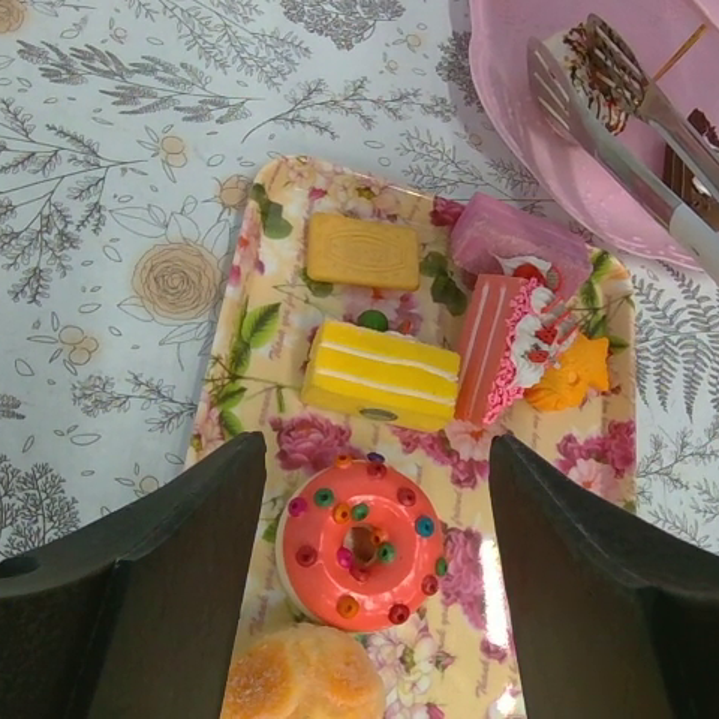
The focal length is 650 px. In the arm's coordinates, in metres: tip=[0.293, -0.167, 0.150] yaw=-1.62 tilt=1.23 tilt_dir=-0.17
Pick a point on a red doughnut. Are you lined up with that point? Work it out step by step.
Red doughnut: at (360, 544)
Going straight down, the gripper lands at: (289, 504)
Offset right in the picture ≈ 0.030 m
Offset up in the picture ≈ -0.015 m
Picture right, in the arm's axes = (cos(yaw), sin(yaw)) = (cos(-1.62), sin(-1.62)) = (-0.049, -0.999)
Picture up, in the arm's axes = (-sin(yaw), cos(yaw)) = (0.999, -0.049)
Move = offset right × picture right + offset up × picture up = 0.030 × (-0.049, -0.999) + (-0.015) × (0.999, -0.049) = (-0.016, -0.029) m
Target = tip + move = (0.293, -0.167) + (-0.016, -0.029) = (0.277, -0.196) m
Distance to move = √((-0.016)² + (-0.029)²) = 0.033 m
Lined up (within 0.02 m)? 0.033 ≥ 0.02, so no
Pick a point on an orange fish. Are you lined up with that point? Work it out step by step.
Orange fish: at (571, 375)
Going straight down, the gripper lands at: (289, 504)
Offset right in the picture ≈ 0.141 m
Offset up in the picture ≈ 0.072 m
Picture right, in the arm's axes = (cos(yaw), sin(yaw)) = (cos(-1.62), sin(-1.62)) = (-0.049, -0.999)
Picture up, in the arm's axes = (-sin(yaw), cos(yaw)) = (0.999, -0.049)
Move = offset right × picture right + offset up × picture up = 0.141 × (-0.049, -0.999) + 0.072 × (0.999, -0.049) = (0.065, -0.144) m
Target = tip + move = (0.293, -0.167) + (0.065, -0.144) = (0.358, -0.311) m
Distance to move = √(0.065² + (-0.144)²) = 0.158 m
Lined up (within 0.02 m)? 0.158 ≥ 0.02, so no
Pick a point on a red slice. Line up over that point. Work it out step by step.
Red slice: at (495, 337)
Going straight down, the gripper lands at: (289, 504)
Offset right in the picture ≈ 0.088 m
Offset up in the picture ≈ 0.077 m
Picture right, in the arm's axes = (cos(yaw), sin(yaw)) = (cos(-1.62), sin(-1.62)) = (-0.049, -0.999)
Picture up, in the arm's axes = (-sin(yaw), cos(yaw)) = (0.999, -0.049)
Move = offset right × picture right + offset up × picture up = 0.088 × (-0.049, -0.999) + 0.077 × (0.999, -0.049) = (0.073, -0.092) m
Target = tip + move = (0.293, -0.167) + (0.073, -0.092) = (0.366, -0.259) m
Distance to move = √(0.073² + (-0.092)²) = 0.117 m
Lined up before moving (within 0.02 m)? 0.117 ≥ 0.02, so no
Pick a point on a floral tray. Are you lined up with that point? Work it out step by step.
Floral tray: at (259, 286)
Going straight down, the gripper lands at: (289, 504)
Offset right in the picture ≈ -0.014 m
Offset up in the picture ≈ 0.102 m
Picture right, in the arm's axes = (cos(yaw), sin(yaw)) = (cos(-1.62), sin(-1.62)) = (-0.049, -0.999)
Picture up, in the arm's axes = (-sin(yaw), cos(yaw)) = (0.999, -0.049)
Move = offset right × picture right + offset up × picture up = -0.014 × (-0.049, -0.999) + 0.102 × (0.999, -0.049) = (0.103, 0.009) m
Target = tip + move = (0.293, -0.167) + (0.103, 0.009) = (0.396, -0.158) m
Distance to move = √(0.103² + 0.009²) = 0.103 m
Lined up (within 0.02 m)? 0.103 ≥ 0.02, so no
